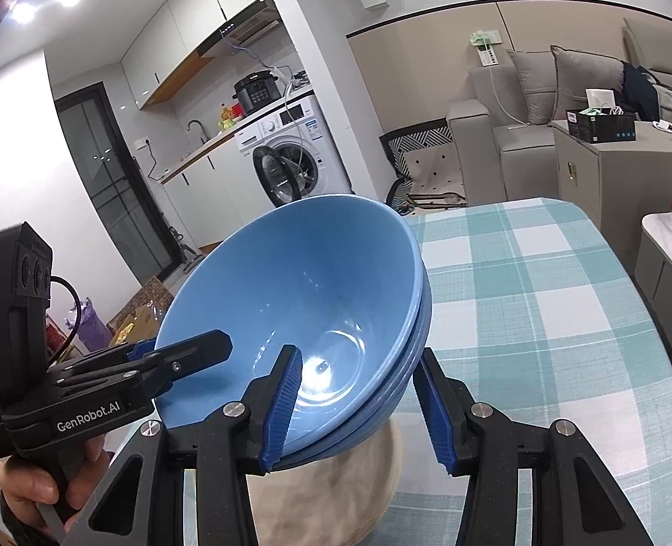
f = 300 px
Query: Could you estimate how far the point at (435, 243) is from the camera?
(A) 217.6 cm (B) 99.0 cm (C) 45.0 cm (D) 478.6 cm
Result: (C)
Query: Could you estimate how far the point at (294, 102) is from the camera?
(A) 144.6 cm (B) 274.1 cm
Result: (A)
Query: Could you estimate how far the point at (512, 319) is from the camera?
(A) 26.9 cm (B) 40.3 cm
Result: (A)
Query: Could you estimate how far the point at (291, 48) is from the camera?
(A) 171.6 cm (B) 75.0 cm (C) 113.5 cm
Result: (A)
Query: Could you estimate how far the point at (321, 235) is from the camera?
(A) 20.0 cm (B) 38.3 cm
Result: (A)
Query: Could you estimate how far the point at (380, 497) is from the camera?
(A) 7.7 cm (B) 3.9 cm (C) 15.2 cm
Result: (C)
